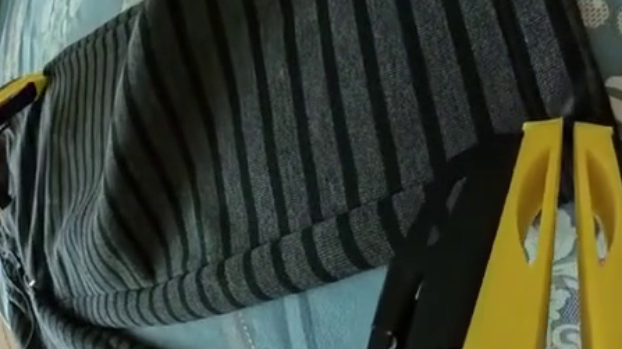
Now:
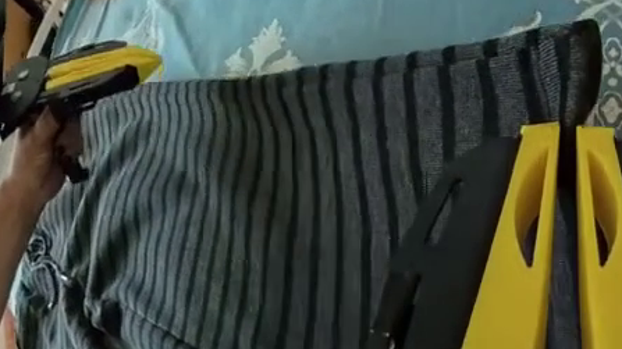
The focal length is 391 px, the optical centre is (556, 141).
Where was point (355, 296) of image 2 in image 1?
[318, 128]
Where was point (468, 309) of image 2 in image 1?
on the gripper
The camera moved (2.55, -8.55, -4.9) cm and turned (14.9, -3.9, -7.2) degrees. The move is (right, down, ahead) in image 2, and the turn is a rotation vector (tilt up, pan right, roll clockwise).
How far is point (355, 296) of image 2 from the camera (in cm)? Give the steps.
Match in image 1: (318, 128)
Lens distortion: too large to triangulate
Estimated depth ≈ 25.4 cm
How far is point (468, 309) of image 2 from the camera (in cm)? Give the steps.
Match in image 1: it moves with the camera, so can't triangulate
Estimated depth ≈ 6.8 cm
